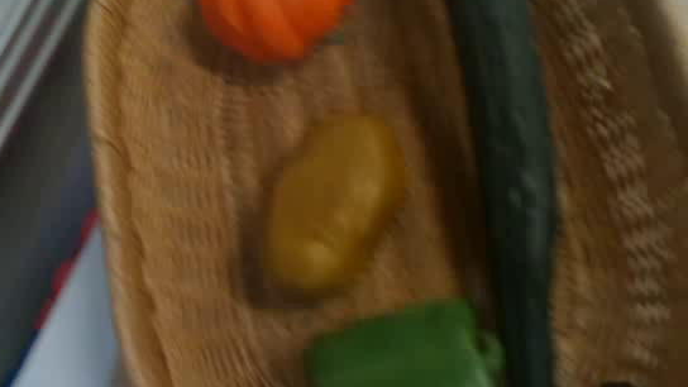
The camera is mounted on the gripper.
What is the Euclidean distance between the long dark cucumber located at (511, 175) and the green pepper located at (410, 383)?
101 mm
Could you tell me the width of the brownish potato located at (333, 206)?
54 mm
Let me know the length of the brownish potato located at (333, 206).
88 mm
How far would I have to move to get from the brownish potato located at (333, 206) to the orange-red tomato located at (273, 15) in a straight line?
106 mm
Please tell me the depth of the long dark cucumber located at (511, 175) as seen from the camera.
330 mm
